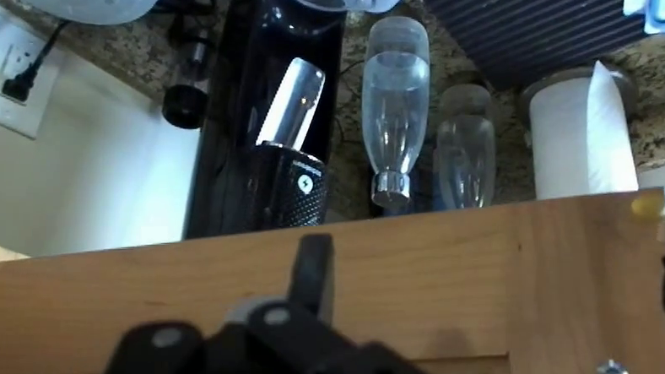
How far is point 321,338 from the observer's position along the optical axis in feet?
0.35

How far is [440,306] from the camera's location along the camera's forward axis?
22.4 centimetres

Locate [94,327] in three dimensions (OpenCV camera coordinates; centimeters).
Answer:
(-10.3, 6.1, 27.8)

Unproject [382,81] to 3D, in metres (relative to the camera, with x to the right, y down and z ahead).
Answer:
(0.066, -0.137, 0.802)

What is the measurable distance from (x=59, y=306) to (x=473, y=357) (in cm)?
19.0

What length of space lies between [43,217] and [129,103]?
0.691ft

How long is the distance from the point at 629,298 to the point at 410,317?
0.08 metres

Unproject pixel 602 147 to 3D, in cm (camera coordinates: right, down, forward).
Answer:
(39.8, -5.9, 88.3)

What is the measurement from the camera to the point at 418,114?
790mm

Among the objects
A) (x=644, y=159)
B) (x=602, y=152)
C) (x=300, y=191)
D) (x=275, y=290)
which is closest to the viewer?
(x=275, y=290)

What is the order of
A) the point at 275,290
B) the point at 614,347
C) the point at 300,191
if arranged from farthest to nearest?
the point at 300,191 → the point at 275,290 → the point at 614,347

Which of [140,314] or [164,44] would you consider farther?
[164,44]

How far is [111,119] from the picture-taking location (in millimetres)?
904

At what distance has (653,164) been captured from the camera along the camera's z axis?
3.499 ft

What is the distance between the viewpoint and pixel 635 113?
3.199 ft

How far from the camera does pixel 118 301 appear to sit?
280mm

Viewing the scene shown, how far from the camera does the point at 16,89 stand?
2.658 ft

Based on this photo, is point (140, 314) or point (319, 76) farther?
point (319, 76)

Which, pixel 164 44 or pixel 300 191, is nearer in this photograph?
pixel 300 191

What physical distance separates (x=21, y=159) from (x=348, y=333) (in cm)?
69.2

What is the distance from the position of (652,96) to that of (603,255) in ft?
2.77

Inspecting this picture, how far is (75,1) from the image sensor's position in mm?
641

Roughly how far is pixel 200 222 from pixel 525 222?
1.635 ft
